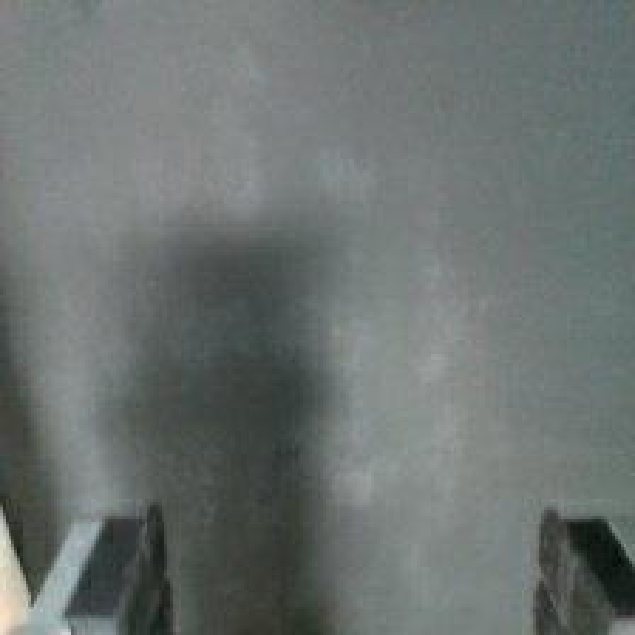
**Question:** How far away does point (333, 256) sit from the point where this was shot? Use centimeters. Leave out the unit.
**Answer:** 13.9

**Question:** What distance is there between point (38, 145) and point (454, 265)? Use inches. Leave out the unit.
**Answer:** 4.8

